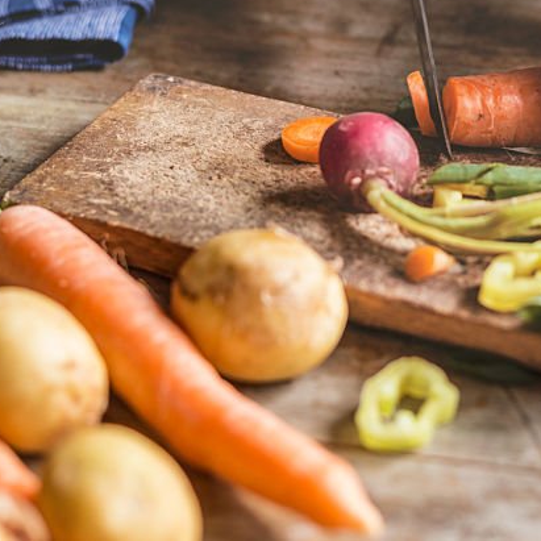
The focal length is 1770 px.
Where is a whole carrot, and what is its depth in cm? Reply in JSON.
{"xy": [157, 358], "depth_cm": 56.3}
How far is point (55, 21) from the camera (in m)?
0.769
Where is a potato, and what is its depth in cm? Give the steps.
Pixel: (259, 304)
Edge pixels: (177, 277), (342, 331)
Apparent size = √((342 − 177)² + (331 − 277)²) = 174 px
Actual size ≈ 5.6 cm
Depth = focal length × actual size / apparent size = 1770 × 5.6 / 174 = 57.0 cm
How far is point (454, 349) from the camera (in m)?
0.597
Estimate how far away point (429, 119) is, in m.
0.690
